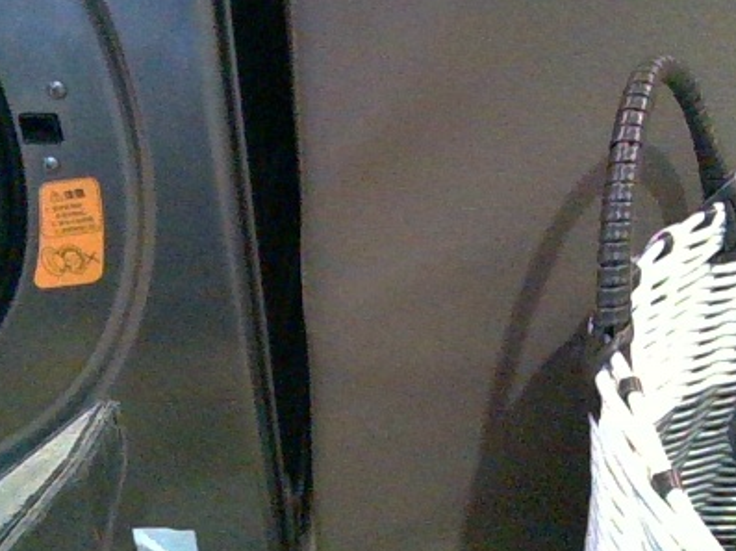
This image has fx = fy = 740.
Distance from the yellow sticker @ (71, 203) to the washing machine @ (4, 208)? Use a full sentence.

The Euclidean distance from the washing machine @ (4, 208) to the yellow sticker @ (71, 203) measures 36 millimeters.

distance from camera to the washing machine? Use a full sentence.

Measured from the camera, the washing machine is 368 millimeters away.

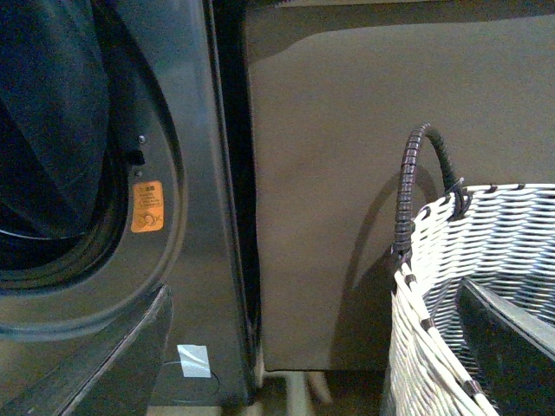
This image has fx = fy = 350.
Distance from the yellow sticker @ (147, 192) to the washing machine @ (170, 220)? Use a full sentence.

The Euclidean distance from the washing machine @ (170, 220) to the yellow sticker @ (147, 192) measures 39 millimeters.

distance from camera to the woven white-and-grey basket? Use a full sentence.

Measured from the camera, the woven white-and-grey basket is 385 millimeters away.

